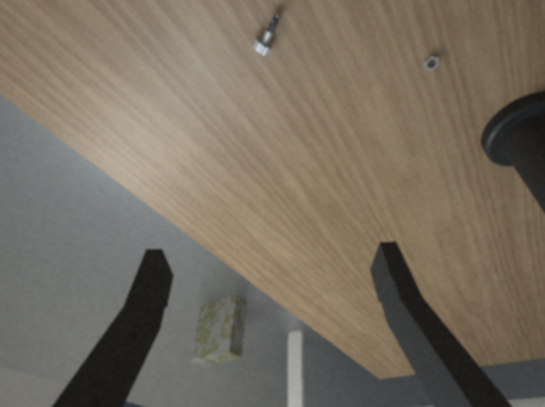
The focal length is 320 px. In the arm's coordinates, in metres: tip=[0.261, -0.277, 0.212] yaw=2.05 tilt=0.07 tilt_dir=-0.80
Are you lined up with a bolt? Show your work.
Bolt: pixel (266, 37)
Going straight down, the gripper lands at: (284, 12)
Gap right in the image ≈ -0.017 m
Gap up in the image ≈ -0.016 m
Image right, in the arm's axes = (cos(yaw), sin(yaw)) = (cos(2.05), sin(2.05)) = (-0.461, 0.887)
Image up, in the arm's axes = (-sin(yaw), cos(yaw)) = (-0.887, -0.461)
Move = gap right × image right + gap up × image up = -0.017 × (-0.461, 0.887) + (-0.016) × (-0.887, -0.461) = (0.022, -0.008) m
Goal = tip + move = (0.261, -0.277) + (0.022, -0.008) = (0.283, -0.285) m
Length of the move = √(0.022² + (-0.008)²) = 0.023 m
Lined up (within 0.02 m)? 0.023 ≥ 0.02, so no
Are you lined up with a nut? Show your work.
Nut: pixel (432, 66)
Going straight down, the gripper lands at: (284, 12)
Gap right in the image ≈ 0.154 m
Gap up in the image ≈ -0.050 m
Image right, in the arm's axes = (cos(yaw), sin(yaw)) = (cos(2.05), sin(2.05)) = (-0.461, 0.887)
Image up, in the arm's axes = (-sin(yaw), cos(yaw)) = (-0.887, -0.461)
Move = gap right × image right + gap up × image up = 0.154 × (-0.461, 0.887) + (-0.050) × (-0.887, -0.461) = (-0.027, 0.160) m
Goal = tip + move = (0.261, -0.277) + (-0.027, 0.160) = (0.234, -0.117) m
Length of the move = √((-0.027)² + 0.160²) = 0.162 m
Lined up (within 0.02 m)? 0.162 ≥ 0.02, so no
